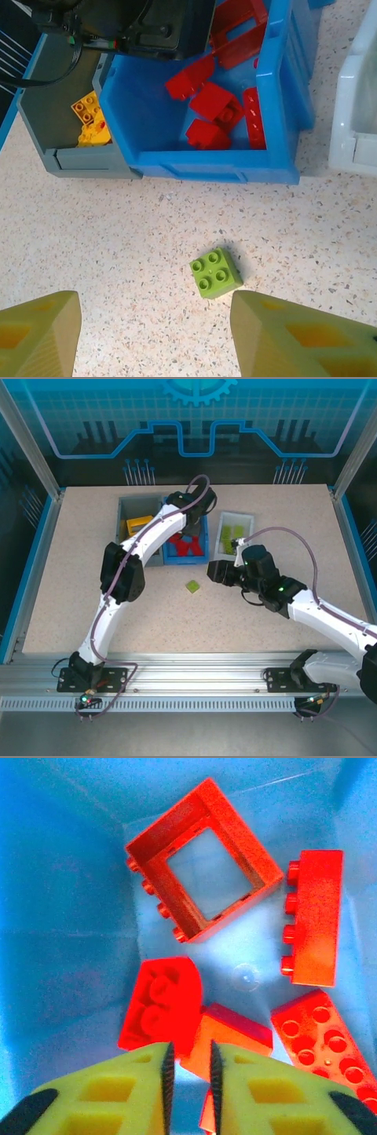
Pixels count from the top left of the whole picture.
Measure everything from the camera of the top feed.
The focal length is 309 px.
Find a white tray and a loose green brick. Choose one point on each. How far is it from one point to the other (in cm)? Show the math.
White tray: at (369, 103), depth ≈ 21.2 cm
Loose green brick: at (216, 271), depth ≈ 24.5 cm
Difference across the image ≈ 16.1 cm
Depth difference = 24.5 − 21.2 = 3.3 cm
Total distance = √(difference across the image² + depth difference²) = √(16.1² + 3.3²) = 16.4 cm
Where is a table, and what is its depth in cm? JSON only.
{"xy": [95, 236], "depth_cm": 37.6}
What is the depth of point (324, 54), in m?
0.281
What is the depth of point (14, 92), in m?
0.719
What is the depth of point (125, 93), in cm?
26.3
